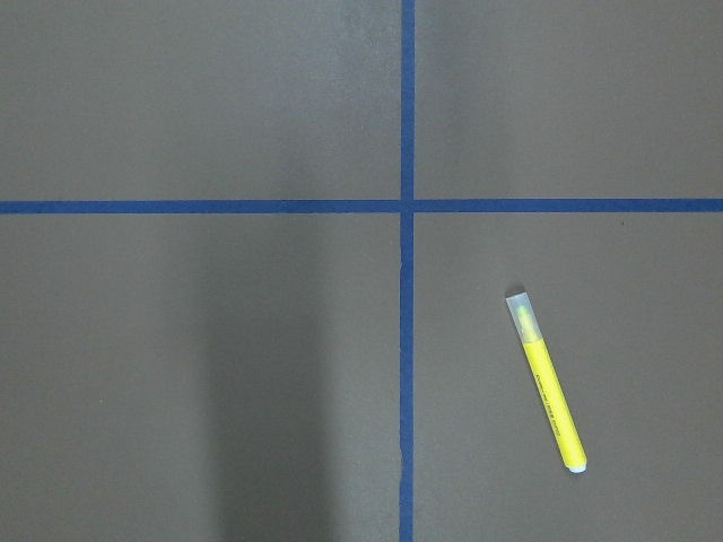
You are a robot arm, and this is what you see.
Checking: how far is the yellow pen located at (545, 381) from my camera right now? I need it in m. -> The camera is 0.376 meters from the yellow pen located at (545, 381).
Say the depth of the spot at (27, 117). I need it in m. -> Around 0.407 meters.
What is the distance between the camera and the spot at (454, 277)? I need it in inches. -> The depth is 15.4 inches.
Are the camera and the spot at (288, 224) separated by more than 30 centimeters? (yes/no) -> Yes
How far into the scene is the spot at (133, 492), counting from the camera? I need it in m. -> Maybe 0.396 meters.
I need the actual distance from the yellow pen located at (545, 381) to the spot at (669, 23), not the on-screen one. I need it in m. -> That's roughly 0.284 meters.
